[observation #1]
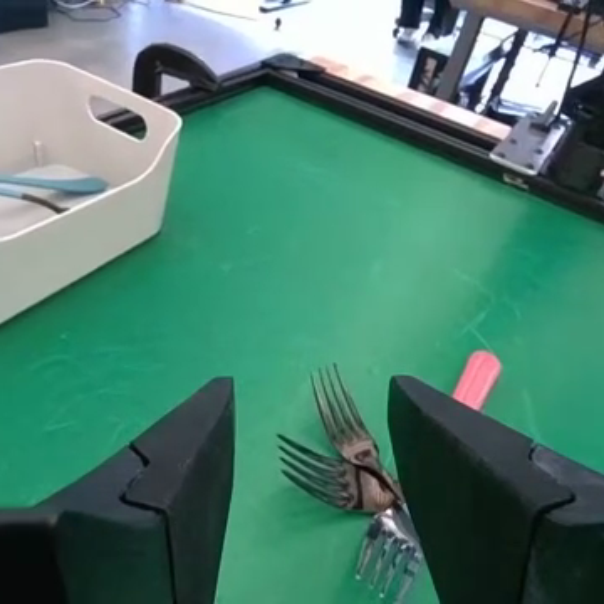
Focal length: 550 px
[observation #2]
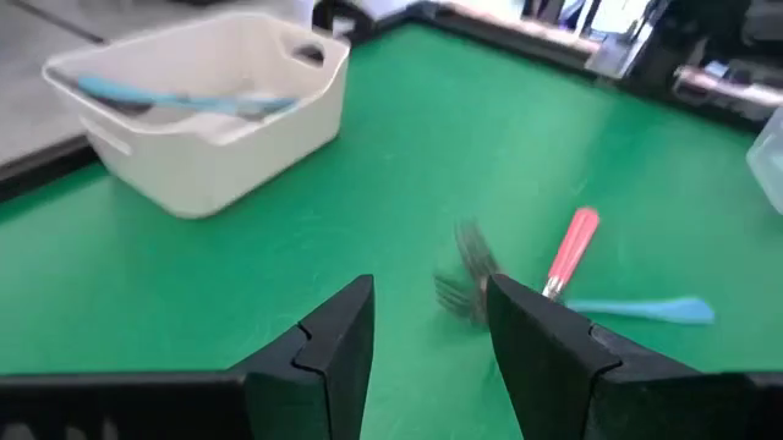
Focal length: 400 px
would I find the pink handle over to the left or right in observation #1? right
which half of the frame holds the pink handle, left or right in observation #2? right
